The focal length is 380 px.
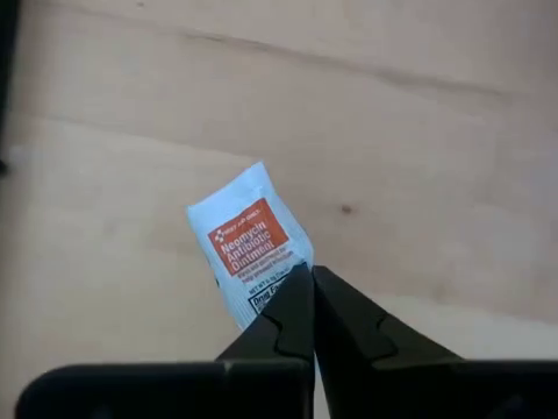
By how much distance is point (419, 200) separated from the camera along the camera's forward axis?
0.157 meters

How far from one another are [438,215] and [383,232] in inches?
0.96

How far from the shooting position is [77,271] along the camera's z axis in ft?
0.506

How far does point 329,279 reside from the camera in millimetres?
94

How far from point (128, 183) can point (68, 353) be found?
0.077 meters

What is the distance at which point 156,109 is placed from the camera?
0.497ft

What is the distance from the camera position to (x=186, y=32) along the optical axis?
150mm

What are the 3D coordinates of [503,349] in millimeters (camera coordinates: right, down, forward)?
(97, 60, 161)

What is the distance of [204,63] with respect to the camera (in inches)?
5.94

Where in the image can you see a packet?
(249, 242)

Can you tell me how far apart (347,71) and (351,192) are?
4.9cm

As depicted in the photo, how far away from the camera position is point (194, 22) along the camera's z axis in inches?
5.90

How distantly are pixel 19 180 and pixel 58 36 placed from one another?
0.060 meters

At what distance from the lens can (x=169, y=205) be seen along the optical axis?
0.153 meters

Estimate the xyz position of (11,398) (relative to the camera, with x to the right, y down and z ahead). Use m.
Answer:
(-0.114, 0.081, 0.156)
